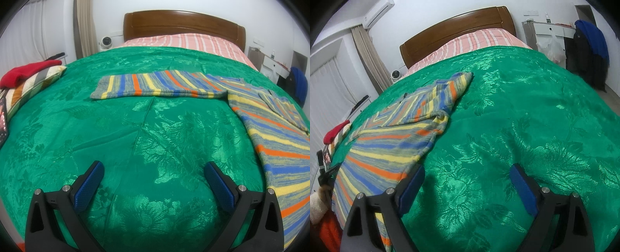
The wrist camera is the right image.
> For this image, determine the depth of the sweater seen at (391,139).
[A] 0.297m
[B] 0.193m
[B]
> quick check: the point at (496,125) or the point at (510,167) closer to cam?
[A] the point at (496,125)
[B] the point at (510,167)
[B]
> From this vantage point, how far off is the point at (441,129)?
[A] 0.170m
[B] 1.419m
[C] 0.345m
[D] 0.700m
[A]
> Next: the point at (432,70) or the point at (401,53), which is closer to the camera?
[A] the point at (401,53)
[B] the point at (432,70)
[B]
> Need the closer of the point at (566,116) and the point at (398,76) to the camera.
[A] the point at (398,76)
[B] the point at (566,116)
[B]
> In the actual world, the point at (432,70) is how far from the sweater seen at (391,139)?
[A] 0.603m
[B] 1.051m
[A]
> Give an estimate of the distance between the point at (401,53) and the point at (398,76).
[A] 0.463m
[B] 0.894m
[A]
